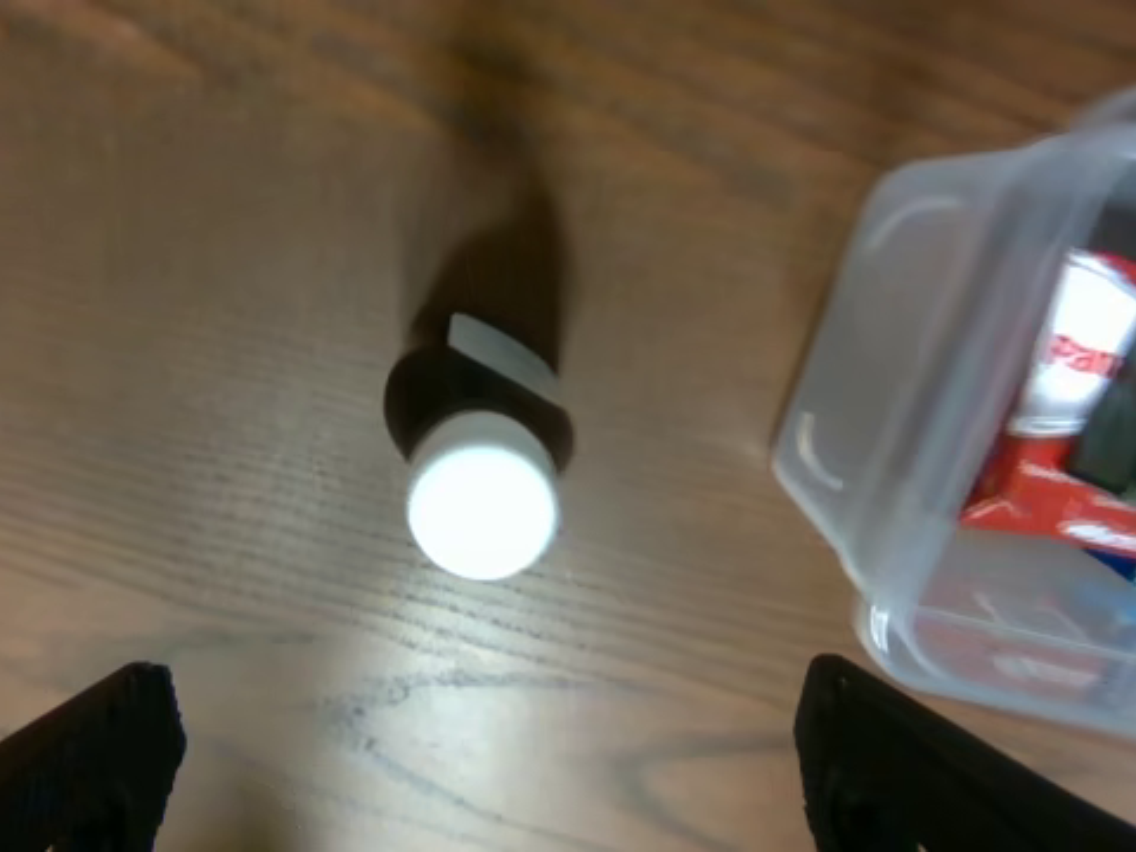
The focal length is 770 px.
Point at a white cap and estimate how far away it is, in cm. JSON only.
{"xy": [481, 500], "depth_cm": 14.9}
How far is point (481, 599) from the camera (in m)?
0.280
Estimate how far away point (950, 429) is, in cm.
16.1
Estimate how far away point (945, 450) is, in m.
0.161
